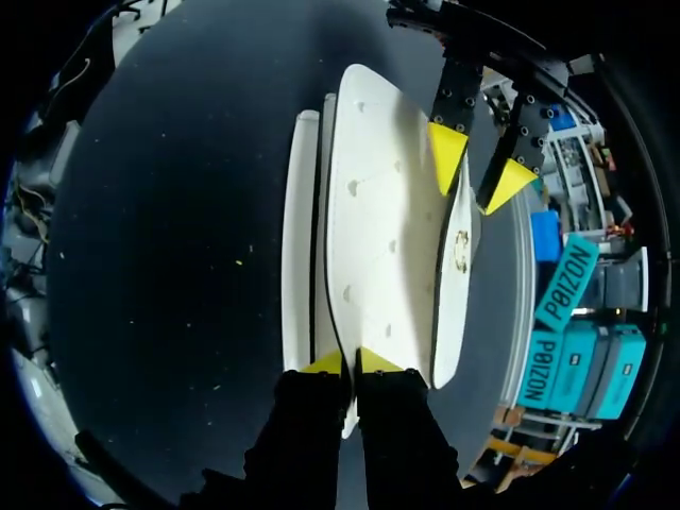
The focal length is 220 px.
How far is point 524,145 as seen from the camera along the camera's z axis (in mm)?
86

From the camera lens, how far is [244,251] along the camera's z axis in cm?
11.4

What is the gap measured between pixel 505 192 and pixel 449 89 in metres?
0.067

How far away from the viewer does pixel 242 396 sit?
106 millimetres

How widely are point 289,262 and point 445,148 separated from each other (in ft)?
0.362

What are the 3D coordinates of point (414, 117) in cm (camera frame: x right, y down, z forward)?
(4.8, -11.3, 14.2)

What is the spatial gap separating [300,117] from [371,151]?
0.069 m

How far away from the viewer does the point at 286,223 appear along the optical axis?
13.0 cm

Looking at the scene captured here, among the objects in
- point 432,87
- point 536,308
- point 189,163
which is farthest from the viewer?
point 536,308

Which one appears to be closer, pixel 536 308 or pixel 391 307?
pixel 391 307

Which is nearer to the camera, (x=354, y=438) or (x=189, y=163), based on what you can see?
(x=189, y=163)

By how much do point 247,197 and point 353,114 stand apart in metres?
0.074

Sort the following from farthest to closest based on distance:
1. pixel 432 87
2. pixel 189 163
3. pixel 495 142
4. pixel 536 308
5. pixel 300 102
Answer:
pixel 536 308 → pixel 495 142 → pixel 432 87 → pixel 300 102 → pixel 189 163

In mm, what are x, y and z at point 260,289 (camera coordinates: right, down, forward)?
(-51, 14, 119)

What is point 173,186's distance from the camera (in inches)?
3.46

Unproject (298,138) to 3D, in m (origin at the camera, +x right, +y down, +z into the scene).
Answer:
(-0.037, -0.085, 0.133)

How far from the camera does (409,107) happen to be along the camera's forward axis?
137 mm

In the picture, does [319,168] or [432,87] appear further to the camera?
[432,87]

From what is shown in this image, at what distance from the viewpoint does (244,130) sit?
0.111m

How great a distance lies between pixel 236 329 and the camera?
10.9 centimetres

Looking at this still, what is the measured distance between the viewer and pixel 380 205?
115 mm

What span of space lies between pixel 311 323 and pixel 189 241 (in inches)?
3.29
